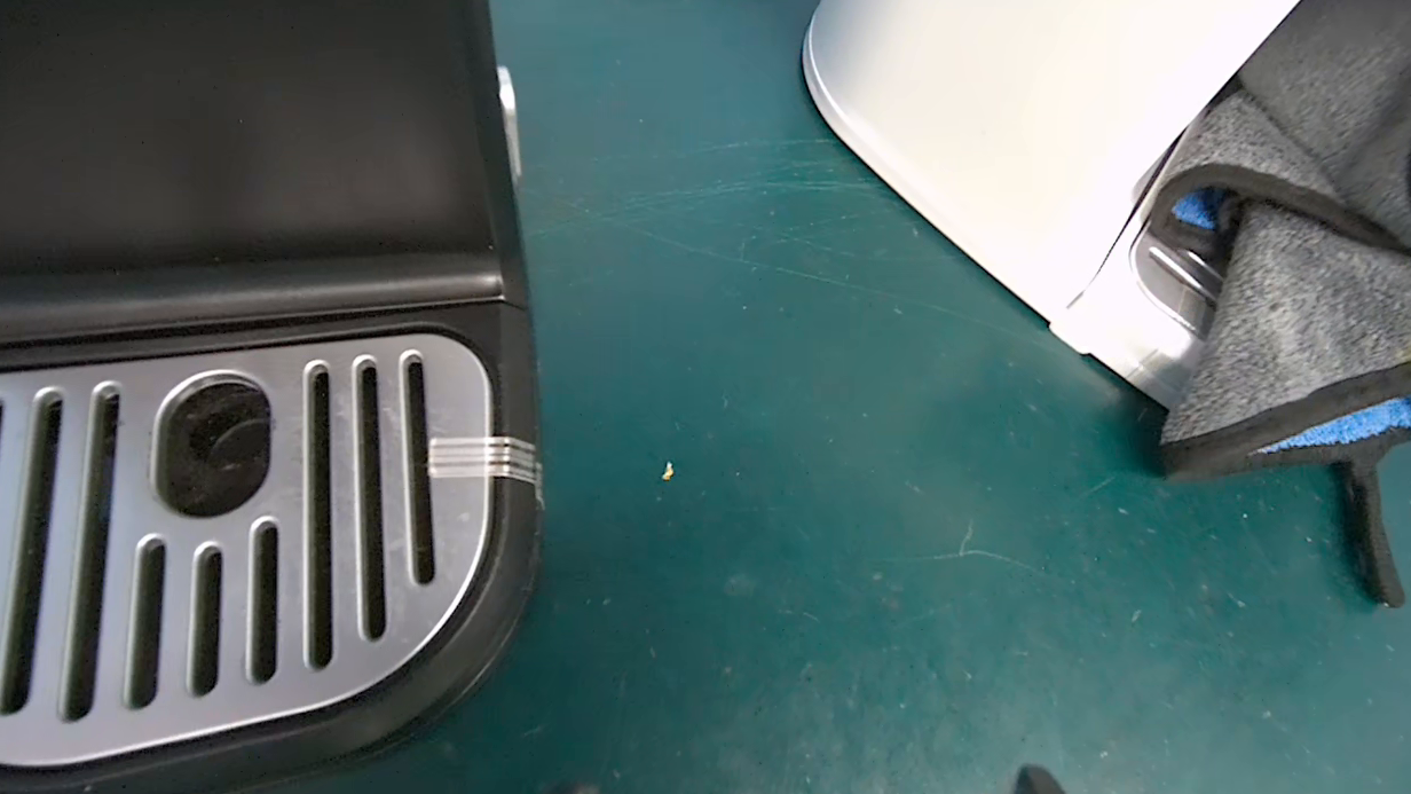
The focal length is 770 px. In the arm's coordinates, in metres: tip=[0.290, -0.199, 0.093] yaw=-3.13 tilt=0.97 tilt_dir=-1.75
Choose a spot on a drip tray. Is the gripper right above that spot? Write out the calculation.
Drip tray: at (206, 553)
Going straight down, the gripper lands at: (704, 742)
Error right in the image: about -0.098 m
Error up in the image: about 0.030 m
Image right, in the arm's axes = (cos(yaw), sin(yaw)) = (cos(-3.13), sin(-3.13)) = (-1.000, -0.012)
Image up, in the arm's axes = (-sin(yaw), cos(yaw)) = (0.012, -1.000)
Move = error right * image right + error up * image up = -0.098 * (-1.000, -0.012) + 0.030 * (0.012, -1.000) = (0.098, -0.029) m
Target = tip + move = (0.290, -0.199) + (0.098, -0.029) = (0.388, -0.228) m
Length of the move = sqrt(0.098^2 + (-0.029)^2) = 0.102 m
Lined up (within 0.02 m)? 0.102 >= 0.02, so no
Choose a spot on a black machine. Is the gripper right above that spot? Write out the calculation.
Black machine: at (115, 124)
Going straight down, the gripper lands at: (704, 742)
Error right in the image: about -0.112 m
Error up in the image: about 0.085 m
Image right, in the arm's axes = (cos(yaw), sin(yaw)) = (cos(-3.13), sin(-3.13)) = (-1.000, -0.012)
Image up, in the arm's axes = (-sin(yaw), cos(yaw)) = (0.012, -1.000)
Move = error right * image right + error up * image up = -0.112 * (-1.000, -0.012) + 0.085 * (0.012, -1.000) = (0.113, -0.084) m
Target = tip + move = (0.290, -0.199) + (0.113, -0.084) = (0.403, -0.283) m
Length of the move = sqrt(0.113^2 + (-0.084)^2) = 0.141 m
Lined up (within 0.02 m)? 0.141 >= 0.02, so no
